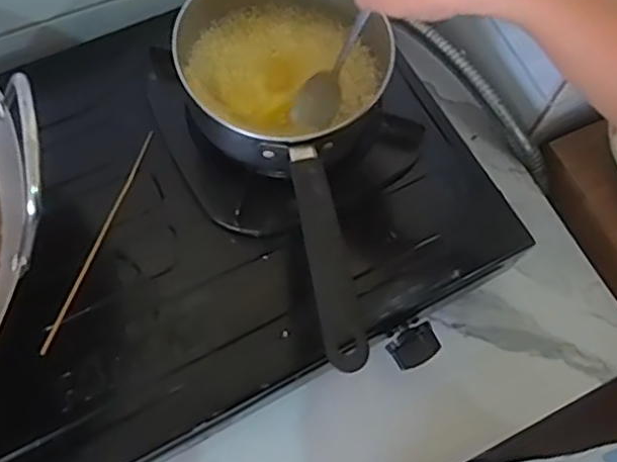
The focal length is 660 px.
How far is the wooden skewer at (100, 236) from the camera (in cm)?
52.8
